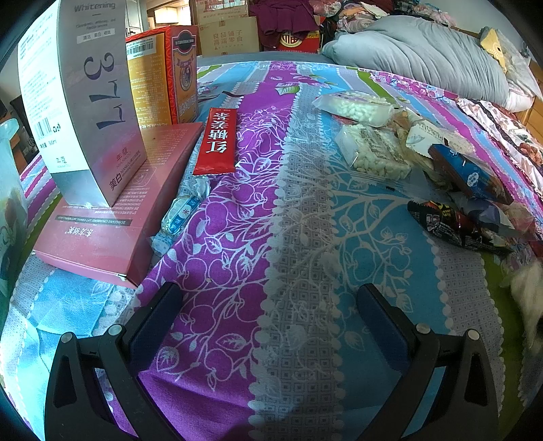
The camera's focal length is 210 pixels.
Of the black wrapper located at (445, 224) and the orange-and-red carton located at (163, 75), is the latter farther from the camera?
Yep

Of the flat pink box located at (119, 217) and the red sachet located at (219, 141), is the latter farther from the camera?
Yep

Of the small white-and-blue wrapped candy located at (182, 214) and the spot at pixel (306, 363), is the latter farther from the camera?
Nope

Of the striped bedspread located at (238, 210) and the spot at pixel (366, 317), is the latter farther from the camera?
Nope

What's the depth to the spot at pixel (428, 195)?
15.0 cm

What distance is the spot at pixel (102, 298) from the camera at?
9.1 cm

